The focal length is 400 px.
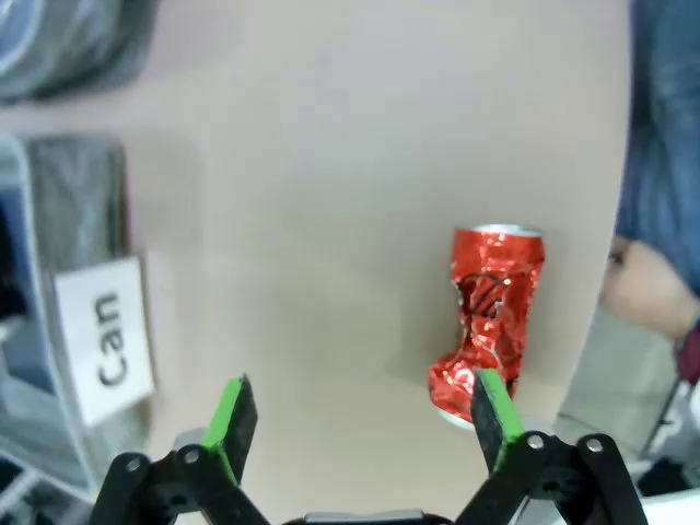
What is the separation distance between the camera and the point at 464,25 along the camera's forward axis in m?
0.209

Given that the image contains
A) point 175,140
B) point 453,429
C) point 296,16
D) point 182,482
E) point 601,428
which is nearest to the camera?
point 182,482

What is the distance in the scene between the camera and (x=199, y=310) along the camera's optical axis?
0.873 ft

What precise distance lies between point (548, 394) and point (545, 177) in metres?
0.155

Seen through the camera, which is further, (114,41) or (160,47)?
(160,47)

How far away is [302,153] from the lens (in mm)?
237

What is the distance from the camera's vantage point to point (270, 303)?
0.260 metres

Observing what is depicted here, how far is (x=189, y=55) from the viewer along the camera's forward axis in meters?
0.227

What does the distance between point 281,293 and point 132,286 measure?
0.109m

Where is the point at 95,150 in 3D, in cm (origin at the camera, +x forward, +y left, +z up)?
(21.9, 17.0, 8.0)

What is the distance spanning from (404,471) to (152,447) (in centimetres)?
22.1

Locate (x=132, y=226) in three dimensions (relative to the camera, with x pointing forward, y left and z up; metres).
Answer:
(0.257, 0.157, 0.032)

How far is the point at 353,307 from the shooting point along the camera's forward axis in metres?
0.256

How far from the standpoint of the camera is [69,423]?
20.7 centimetres

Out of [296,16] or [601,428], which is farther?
[601,428]

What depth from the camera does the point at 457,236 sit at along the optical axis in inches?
8.24

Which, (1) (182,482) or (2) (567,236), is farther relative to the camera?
(2) (567,236)

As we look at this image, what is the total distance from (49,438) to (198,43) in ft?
1.198

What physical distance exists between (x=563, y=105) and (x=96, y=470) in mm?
416

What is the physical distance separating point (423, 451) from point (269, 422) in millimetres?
119

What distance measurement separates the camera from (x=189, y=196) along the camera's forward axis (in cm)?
24.8

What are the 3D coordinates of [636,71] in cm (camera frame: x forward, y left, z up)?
(20.2, -20.0, 14.0)

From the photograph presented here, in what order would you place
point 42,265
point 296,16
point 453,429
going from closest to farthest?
point 42,265 < point 296,16 < point 453,429
